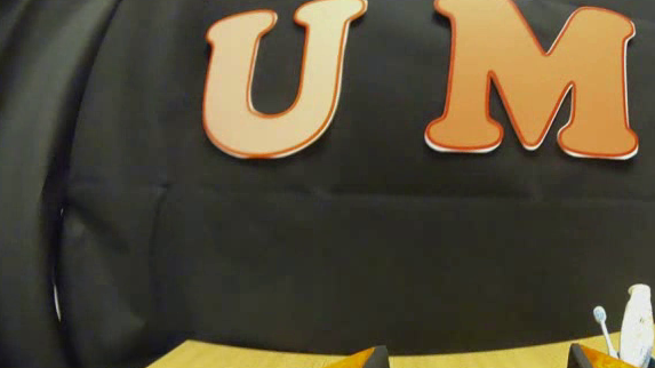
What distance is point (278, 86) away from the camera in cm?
60.2

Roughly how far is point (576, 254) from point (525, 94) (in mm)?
320

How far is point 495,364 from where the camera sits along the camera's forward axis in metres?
0.485

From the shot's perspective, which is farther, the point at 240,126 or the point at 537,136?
the point at 240,126

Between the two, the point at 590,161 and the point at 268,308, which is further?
the point at 268,308

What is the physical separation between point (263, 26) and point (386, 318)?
613mm

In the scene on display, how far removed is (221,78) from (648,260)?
0.864 metres

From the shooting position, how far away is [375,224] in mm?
556

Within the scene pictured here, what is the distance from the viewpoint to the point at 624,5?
0.460 metres

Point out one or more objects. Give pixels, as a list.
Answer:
- toothpaste tube (636, 324)

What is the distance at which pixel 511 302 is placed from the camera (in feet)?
1.672

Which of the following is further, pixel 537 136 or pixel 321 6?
pixel 321 6

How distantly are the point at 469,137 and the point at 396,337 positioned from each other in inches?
15.32

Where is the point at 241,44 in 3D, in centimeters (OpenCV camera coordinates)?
(-18.2, -28.4, 63.0)

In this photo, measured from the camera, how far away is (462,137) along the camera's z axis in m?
0.527

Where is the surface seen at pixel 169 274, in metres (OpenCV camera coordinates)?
(-0.322, 0.180, 0.645)

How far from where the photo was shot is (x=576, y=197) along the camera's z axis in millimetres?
485

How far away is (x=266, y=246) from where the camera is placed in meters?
0.598
